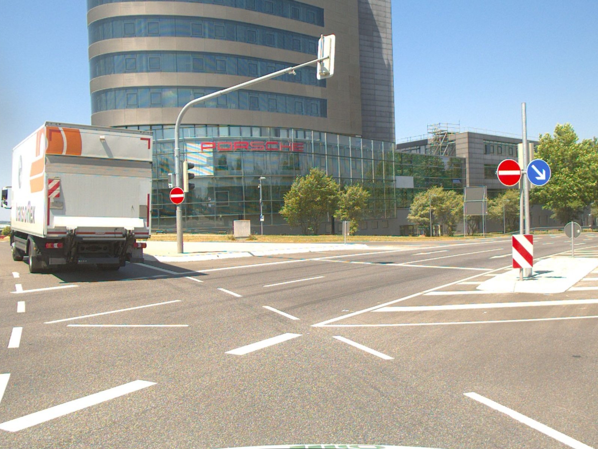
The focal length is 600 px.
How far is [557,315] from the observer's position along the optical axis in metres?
10.1

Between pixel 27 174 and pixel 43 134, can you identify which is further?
pixel 27 174

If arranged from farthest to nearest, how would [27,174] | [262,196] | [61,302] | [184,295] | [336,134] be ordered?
[336,134] → [262,196] → [27,174] → [184,295] → [61,302]

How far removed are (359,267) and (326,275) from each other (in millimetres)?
3138

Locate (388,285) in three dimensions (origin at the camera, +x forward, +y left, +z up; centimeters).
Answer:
(1467, -218, -142)

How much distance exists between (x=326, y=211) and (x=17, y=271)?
124ft

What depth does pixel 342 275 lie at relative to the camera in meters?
17.4

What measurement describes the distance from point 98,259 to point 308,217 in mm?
37948

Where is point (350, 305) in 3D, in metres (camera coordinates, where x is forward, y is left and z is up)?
(11.36, -0.96, -1.46)

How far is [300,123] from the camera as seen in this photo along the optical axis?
233 feet

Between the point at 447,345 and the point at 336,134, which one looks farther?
the point at 336,134

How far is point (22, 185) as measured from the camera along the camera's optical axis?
19089 millimetres

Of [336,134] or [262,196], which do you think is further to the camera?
[336,134]

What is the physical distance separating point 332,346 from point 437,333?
1.71m

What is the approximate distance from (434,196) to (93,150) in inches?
2250

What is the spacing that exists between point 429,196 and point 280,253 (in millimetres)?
45329

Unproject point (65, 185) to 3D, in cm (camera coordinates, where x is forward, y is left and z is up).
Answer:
(1387, 534, 86)

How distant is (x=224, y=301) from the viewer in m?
11.8

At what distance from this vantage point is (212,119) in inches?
2544

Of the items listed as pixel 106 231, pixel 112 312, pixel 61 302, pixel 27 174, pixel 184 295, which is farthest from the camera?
pixel 27 174

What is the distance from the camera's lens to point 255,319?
31.7ft

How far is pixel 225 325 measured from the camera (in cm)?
907

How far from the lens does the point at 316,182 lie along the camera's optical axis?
167ft
